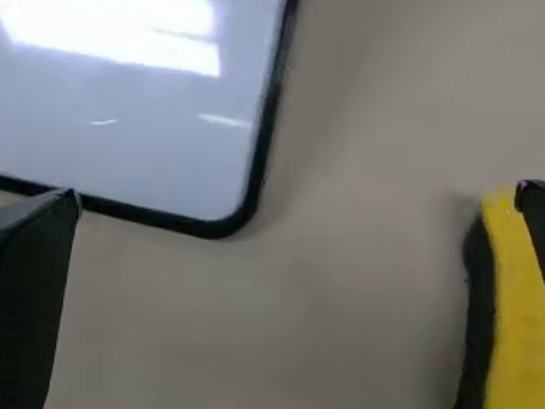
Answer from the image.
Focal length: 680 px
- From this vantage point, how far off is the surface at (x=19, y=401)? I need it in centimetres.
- 7.7 centimetres or so.
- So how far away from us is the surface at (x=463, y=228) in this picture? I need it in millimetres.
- Roughly 199 millimetres from the viewpoint.
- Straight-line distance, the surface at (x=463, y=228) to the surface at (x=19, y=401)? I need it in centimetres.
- roughly 14.9 centimetres
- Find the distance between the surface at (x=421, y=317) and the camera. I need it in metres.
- The camera is 0.188 metres from the surface at (x=421, y=317).
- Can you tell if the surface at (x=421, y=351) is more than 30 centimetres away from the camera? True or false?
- False.
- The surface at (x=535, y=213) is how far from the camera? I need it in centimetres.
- About 10.4 centimetres.
